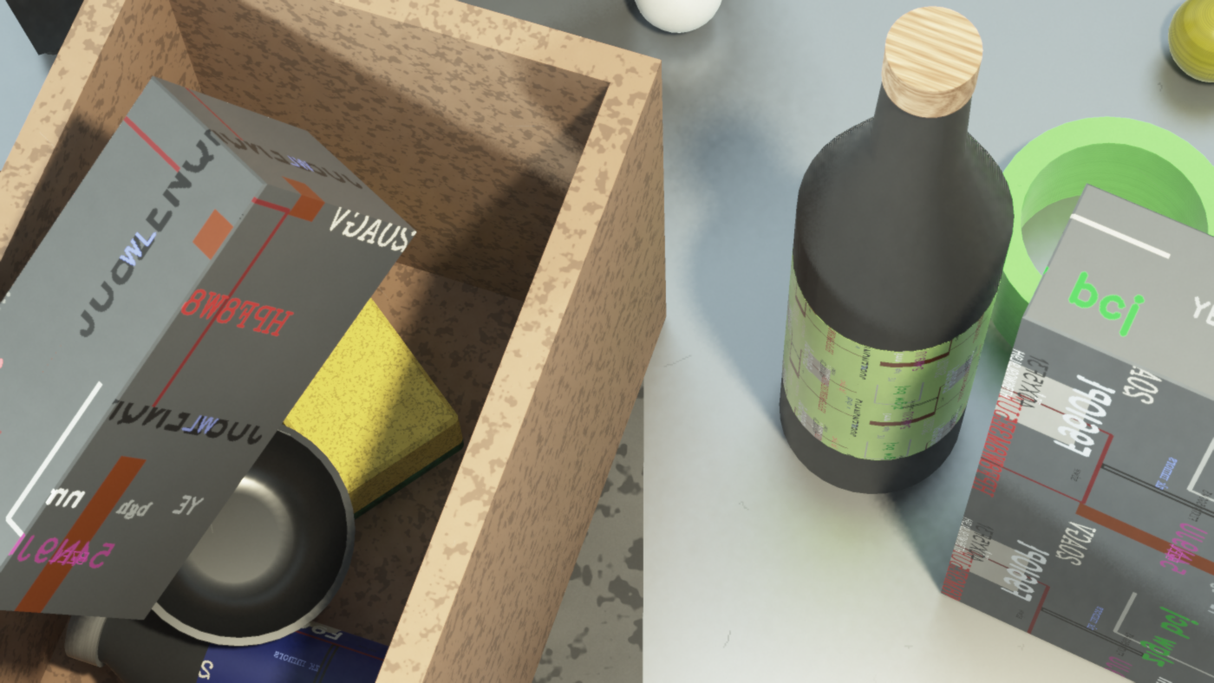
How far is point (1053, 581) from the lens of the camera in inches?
38.23

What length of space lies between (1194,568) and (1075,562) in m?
0.058

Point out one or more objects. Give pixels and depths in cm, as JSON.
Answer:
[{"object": "bottle", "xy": [895, 269], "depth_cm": 87.8}]

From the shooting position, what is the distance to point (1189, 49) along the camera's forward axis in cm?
110.5

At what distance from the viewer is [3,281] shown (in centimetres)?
87.6

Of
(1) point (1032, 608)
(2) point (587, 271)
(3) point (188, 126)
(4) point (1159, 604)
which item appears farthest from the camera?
(1) point (1032, 608)

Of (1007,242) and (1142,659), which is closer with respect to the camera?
(1007,242)

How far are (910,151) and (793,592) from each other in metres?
0.270

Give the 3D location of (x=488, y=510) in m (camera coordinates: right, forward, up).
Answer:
(-0.038, 0.829, -0.054)

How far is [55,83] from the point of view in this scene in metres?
0.895

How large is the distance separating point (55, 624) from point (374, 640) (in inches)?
5.00

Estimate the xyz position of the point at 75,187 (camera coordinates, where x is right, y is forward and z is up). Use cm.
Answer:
(-18.8, 91.5, 5.4)

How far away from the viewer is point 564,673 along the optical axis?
103.4cm

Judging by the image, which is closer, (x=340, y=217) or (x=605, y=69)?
(x=340, y=217)

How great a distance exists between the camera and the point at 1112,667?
1.024m

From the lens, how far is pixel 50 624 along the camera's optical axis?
102.7cm

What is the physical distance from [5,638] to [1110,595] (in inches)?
16.35

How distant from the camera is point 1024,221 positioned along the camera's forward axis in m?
1.103
